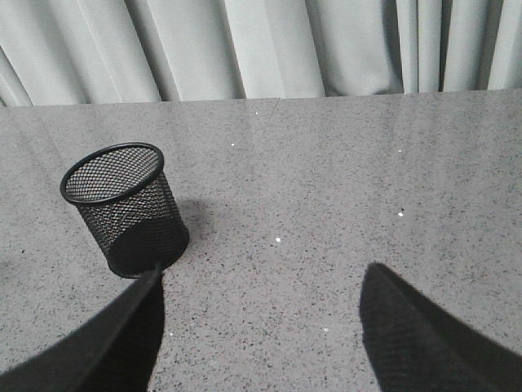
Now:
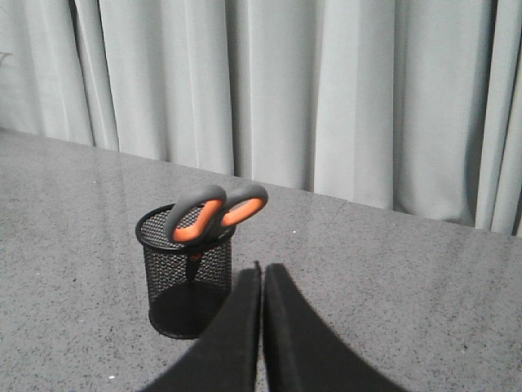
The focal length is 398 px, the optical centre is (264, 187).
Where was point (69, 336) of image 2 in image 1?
[33, 305]
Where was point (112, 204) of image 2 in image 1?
[41, 164]
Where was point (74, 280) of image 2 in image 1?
[23, 251]
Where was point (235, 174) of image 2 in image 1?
[162, 99]
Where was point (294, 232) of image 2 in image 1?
[232, 145]
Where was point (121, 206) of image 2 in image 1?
[50, 164]
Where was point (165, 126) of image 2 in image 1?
[71, 66]
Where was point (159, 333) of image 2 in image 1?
[121, 277]
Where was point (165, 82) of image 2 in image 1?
[53, 14]
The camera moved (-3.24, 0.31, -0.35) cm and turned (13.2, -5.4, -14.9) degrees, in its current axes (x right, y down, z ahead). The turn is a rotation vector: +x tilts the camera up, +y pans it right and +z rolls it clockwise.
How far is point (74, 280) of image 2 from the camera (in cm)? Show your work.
Match in image 1: (23, 251)
Lens distortion: small
Corrected for the turn = (23, 251) rotated by (-13.2, 5.4, 14.9) degrees = (42, 282)
Disparity in x = 42 - 74 = -32 px
Pixels from centre = 42 - 264 = -222 px
Depth = (focal length × move right - pixels from centre × move ahead) / disparity = (398 × (-3.24) - (-222) × (-0.35)) / (-32) = (-1289.52 - 77.7) / (-32) = -1367.22 / (-32) = 42.7 cm
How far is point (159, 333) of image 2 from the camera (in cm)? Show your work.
Match in image 1: (121, 277)
Lens distortion: small
Corrected for the turn = (121, 277) rotated by (-13.2, 5.4, 14.9) degrees = (122, 337)
Disparity in x = 122 - 159 = -37 px
Pixels from centre = 122 - 264 = -142 px
Depth = (focal length × move right - pixels from centre × move ahead) / disparity = (398 × (-3.24) - (-142) × (-0.35)) / (-37) = (-1289.52 - 49.7) / (-37) = -1339.22 / (-37) = 36.2 cm
